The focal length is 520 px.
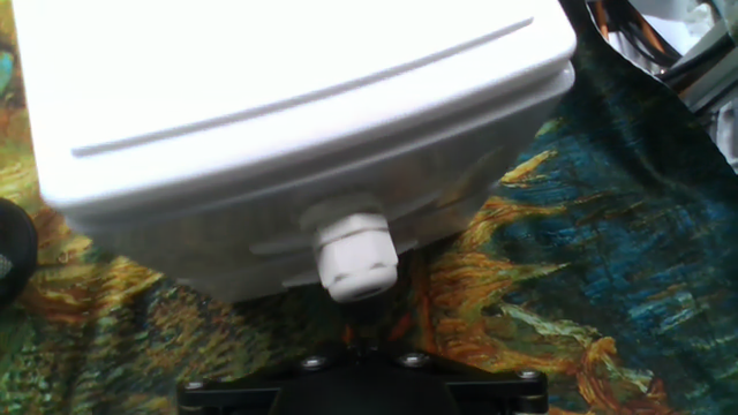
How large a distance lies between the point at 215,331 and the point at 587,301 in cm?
23.6

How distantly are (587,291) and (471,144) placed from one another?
0.200 m

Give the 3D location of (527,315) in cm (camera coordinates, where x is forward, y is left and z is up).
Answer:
(33.5, -9.9, -7.2)

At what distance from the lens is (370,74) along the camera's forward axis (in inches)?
6.27

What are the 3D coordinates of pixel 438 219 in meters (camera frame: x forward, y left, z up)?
(0.278, -0.035, -0.009)

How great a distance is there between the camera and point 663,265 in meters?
0.345

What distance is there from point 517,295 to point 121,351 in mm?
248

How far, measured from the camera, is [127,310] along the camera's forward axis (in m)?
0.324

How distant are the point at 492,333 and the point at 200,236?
21.3 cm

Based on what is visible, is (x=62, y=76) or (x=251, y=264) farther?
(x=251, y=264)

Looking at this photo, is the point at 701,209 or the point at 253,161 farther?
the point at 701,209

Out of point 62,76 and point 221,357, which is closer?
point 62,76

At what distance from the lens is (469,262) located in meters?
0.344

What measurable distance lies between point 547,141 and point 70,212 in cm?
30.8

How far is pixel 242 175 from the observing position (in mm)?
154

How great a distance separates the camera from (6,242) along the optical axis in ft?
1.081

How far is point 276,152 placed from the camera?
15.3 centimetres

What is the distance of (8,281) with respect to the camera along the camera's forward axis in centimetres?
32.6

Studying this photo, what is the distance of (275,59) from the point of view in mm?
159

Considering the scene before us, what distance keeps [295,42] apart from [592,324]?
266 millimetres

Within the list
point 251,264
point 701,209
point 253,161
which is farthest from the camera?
point 701,209

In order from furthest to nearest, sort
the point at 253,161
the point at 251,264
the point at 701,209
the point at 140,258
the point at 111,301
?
the point at 701,209
the point at 111,301
the point at 251,264
the point at 140,258
the point at 253,161

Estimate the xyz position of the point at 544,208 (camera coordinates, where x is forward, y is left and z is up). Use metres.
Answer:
(0.355, -0.117, -0.004)
